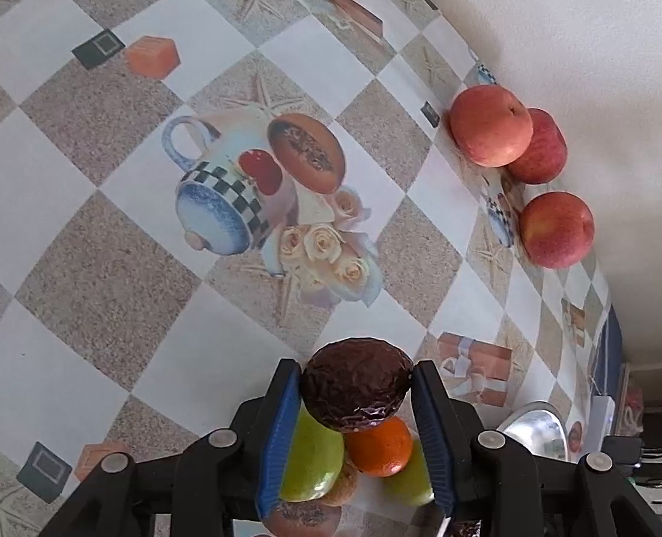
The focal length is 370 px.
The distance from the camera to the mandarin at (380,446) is 17.6 cm.
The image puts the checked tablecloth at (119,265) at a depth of 14.1 cm.
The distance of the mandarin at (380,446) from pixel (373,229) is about 12.5 cm.
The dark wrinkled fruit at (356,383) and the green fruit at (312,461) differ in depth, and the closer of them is the dark wrinkled fruit.
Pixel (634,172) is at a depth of 34.1 cm.
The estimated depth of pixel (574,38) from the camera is 27.2 cm.
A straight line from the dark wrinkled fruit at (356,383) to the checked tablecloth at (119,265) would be 11.1 cm long.
